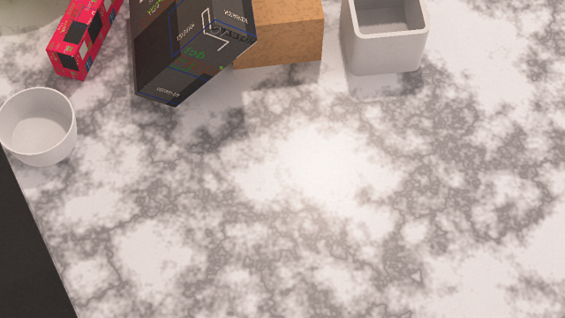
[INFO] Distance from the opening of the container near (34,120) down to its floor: 2.8cm
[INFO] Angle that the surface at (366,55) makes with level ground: 90°
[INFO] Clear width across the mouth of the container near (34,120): 6.2cm
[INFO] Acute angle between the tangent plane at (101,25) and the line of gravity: 0°
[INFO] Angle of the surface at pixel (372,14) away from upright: 90°
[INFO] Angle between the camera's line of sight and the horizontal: 63°
